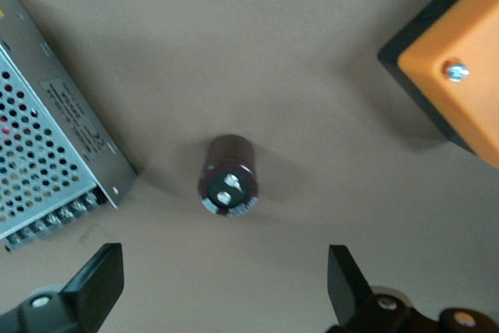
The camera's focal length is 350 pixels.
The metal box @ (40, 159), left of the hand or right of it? Left
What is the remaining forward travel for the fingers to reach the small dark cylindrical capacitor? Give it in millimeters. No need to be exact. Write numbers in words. Seven millimetres
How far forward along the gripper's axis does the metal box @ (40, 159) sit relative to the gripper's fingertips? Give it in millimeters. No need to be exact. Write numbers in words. Thirteen millimetres
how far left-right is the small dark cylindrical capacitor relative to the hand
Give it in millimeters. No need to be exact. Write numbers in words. One millimetre to the right
